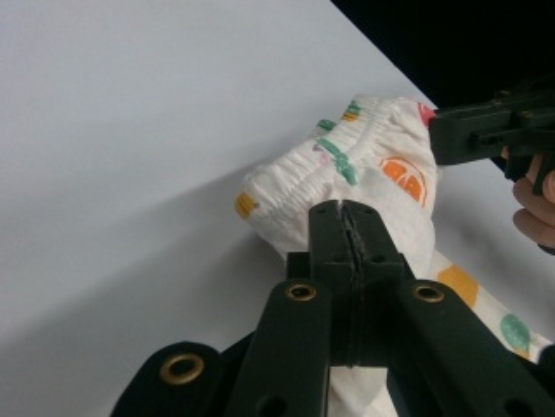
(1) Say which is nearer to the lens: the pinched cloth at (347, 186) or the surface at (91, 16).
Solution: the pinched cloth at (347, 186)
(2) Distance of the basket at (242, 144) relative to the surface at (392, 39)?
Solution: I can't see the basket here.
